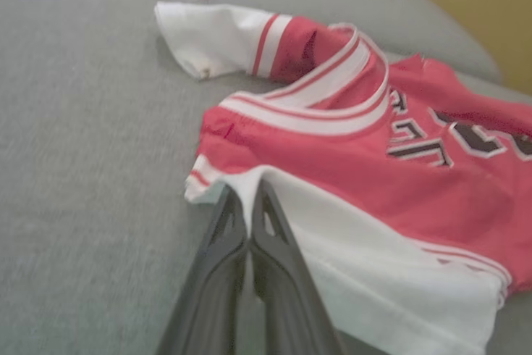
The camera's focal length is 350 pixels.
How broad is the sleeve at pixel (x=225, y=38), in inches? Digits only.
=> 1.7
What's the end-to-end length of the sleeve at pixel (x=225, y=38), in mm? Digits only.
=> 122
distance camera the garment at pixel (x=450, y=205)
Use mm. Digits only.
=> 195
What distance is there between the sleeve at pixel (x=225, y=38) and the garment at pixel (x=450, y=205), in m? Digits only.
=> 0.173
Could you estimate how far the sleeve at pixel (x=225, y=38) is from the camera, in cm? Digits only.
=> 24.0
